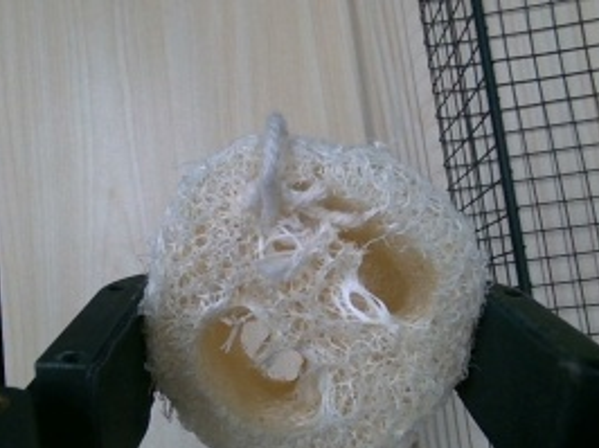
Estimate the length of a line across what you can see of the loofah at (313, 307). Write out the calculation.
True size ~ 5.0 cm
Edges: (153, 259), (468, 354)
Size in the image = sqrt((468 - 153)**2 + (354 - 259)**2) = 329 px
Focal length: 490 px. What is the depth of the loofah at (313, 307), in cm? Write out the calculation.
Depth = focal length * true size / size in the image = 490 * 5.0 / 329 = 7.4 cm
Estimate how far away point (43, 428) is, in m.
0.07
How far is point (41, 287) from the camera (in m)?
0.27
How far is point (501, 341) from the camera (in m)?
0.08
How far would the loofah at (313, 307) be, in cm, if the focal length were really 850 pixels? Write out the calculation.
Depth = focal length * true size / size in the image = 850 * 5.0 / 329 = 12.9 cm
